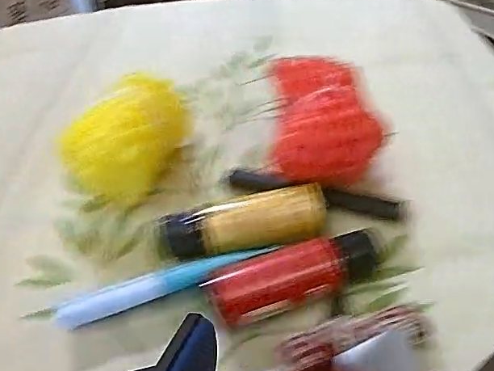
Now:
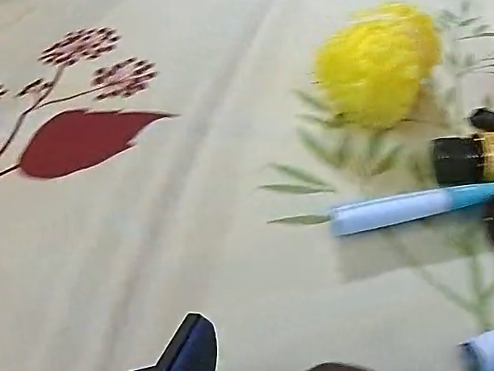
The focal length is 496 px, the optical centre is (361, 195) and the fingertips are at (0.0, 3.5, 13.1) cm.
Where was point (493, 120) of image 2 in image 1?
[245, 178]
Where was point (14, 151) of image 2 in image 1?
out of view
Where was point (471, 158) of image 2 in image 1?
[192, 234]
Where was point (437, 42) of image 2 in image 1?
[184, 105]
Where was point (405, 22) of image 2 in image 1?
[139, 94]
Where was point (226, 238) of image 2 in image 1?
out of view
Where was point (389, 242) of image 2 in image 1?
[115, 330]
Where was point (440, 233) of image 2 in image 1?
[170, 315]
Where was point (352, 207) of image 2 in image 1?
[75, 301]
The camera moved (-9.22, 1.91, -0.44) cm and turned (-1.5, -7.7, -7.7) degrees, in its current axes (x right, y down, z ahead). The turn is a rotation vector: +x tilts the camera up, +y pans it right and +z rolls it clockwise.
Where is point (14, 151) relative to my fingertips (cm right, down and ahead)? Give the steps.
Same point in image 1: out of view, so can't triangulate
Estimated depth ≈ 21.4 cm
Right of the camera ≈ -18.3 cm
Down from the camera ≈ -2.3 cm
Offset = (right, down, depth) - fingertips = (-18.3, -2.3, 21.4) - (0.0, 3.5, 13.1) = (-18.3, -5.8, 8.3) cm
Would closing now pinch that exact spot? no
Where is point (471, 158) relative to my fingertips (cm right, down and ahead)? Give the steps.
Same point in image 1: (192, 234)
Lens distortion: small
With the camera's turn undone = (192, 234) rotated by (1.5, 7.7, 7.7) degrees = (261, 202)
Disparity in x = 261 - 471 = -210 px
Pixels from centre = 261 - 361 = -100 px
Depth = (focal length × move right - pixels from centre × move ahead) / disparity = (496 × (-9.22) - (-100) × (-0.44)) / (-210) = (-4573.12 - 44) / (-210) = -4617.12 / (-210) = 22.0 cm
Right of the camera = (x - centre x) × depth / focal length = (471 - 361) × 22.0 / 496 = 4.9 cm
Down from the camera = (y - centre y) × depth / focal length = (158 - 195) × 22.0 / 496 = -1.6 cm
Offset = (right, down, depth) - fingertips = (4.9, -1.6, 22.0) - (0.0, 3.5, 13.1) = (4.9, -5.1, 8.9) cm
Would closing now pinch that exact spot? no
